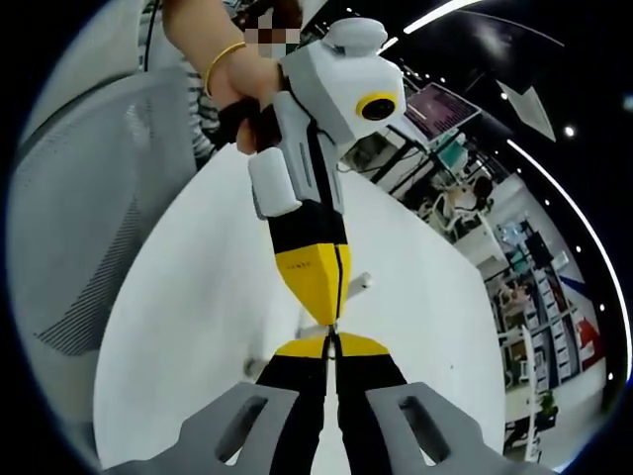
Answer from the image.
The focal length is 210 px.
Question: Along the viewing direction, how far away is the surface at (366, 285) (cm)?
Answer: 24.2

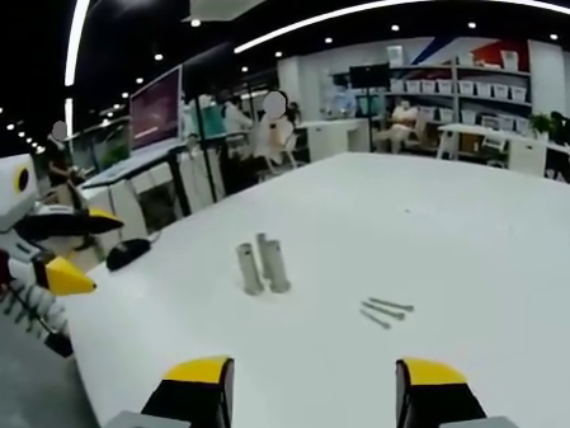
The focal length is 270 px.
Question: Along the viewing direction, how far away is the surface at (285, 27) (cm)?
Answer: 404.2

